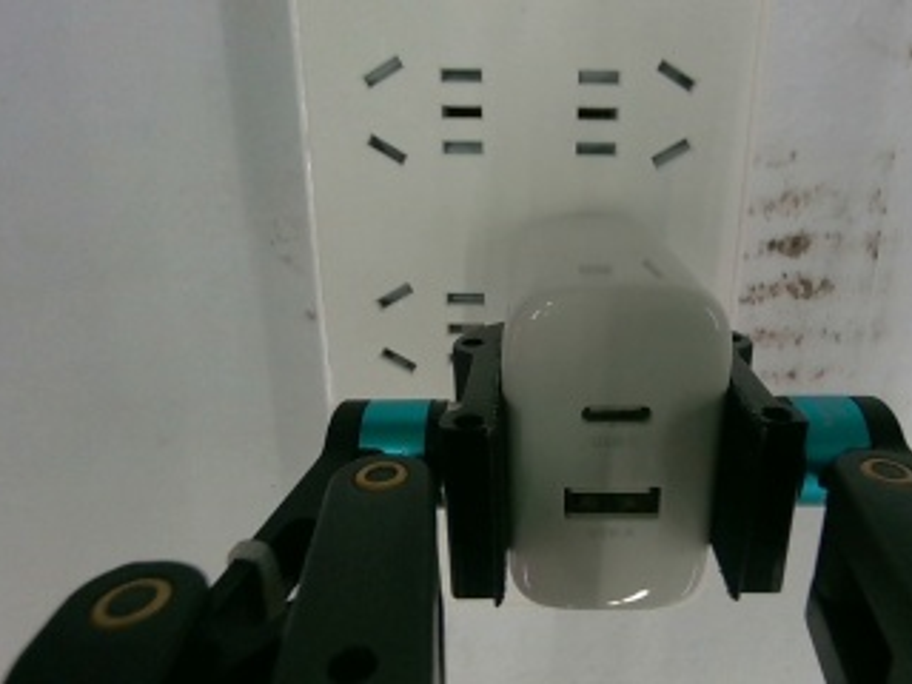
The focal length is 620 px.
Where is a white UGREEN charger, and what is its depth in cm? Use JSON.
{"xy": [614, 332], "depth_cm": 8.2}
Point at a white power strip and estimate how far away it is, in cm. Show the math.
Position in the image: (505, 115)
Opposite edges: (314, 198), (739, 198)
Span in the image = 739 − 314 = 425 px
Real span ≈ 8.3 cm
Depth = focal length × real span / span in the image = 620 × 8.3 / 425 = 12.1 cm
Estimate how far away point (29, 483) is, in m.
0.169
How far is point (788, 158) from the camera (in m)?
0.145
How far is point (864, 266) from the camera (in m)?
0.154
